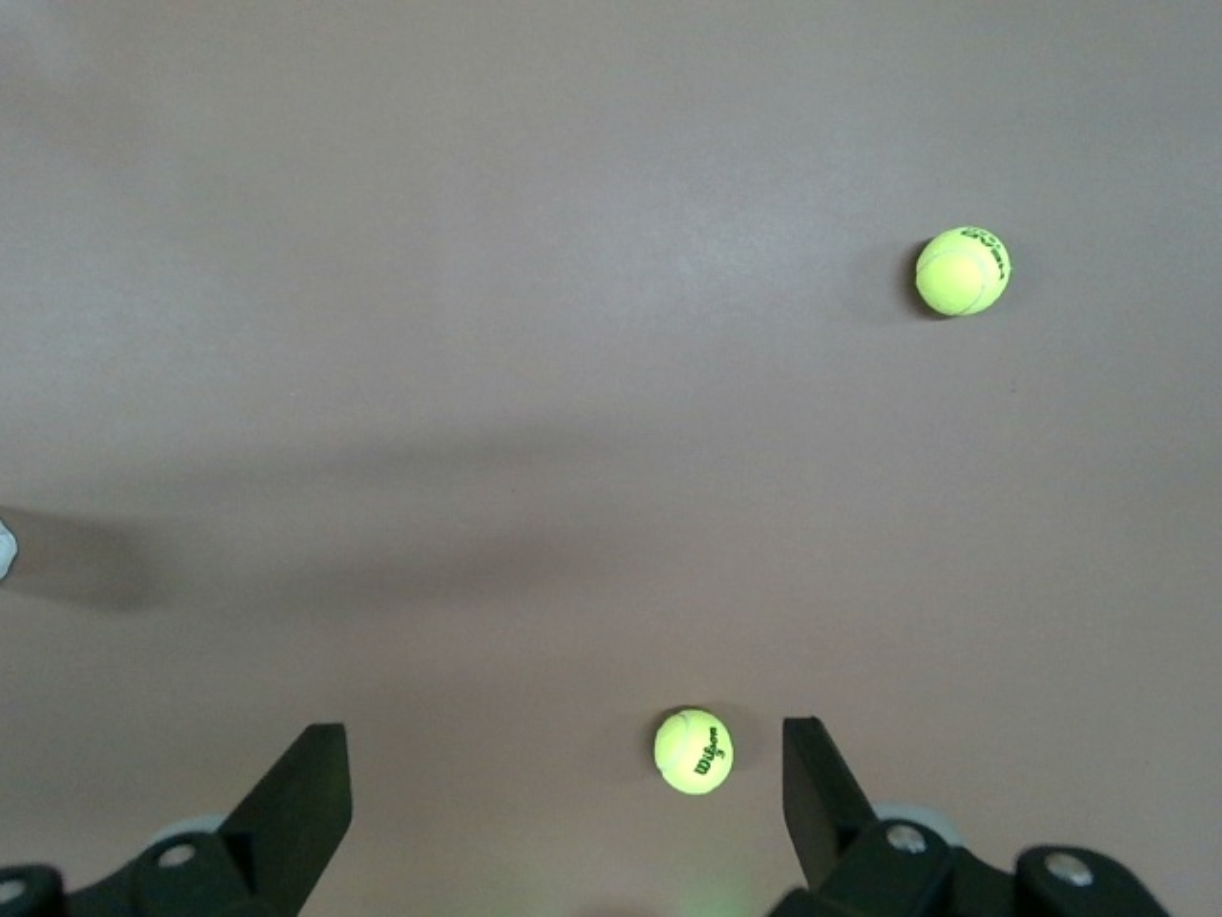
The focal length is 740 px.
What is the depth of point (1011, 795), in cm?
69.0
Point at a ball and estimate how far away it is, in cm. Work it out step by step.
Position in the image: (965, 262)
Edge pixels: (963, 228), (963, 314)
Span in the image = 314 − 228 = 86 px
True span ≈ 6.4 cm
Depth = focal length × true span ÷ span in the image = 740 × 6.4 ÷ 86 = 55.1 cm
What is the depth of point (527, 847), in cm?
69.5
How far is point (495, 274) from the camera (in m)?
0.60
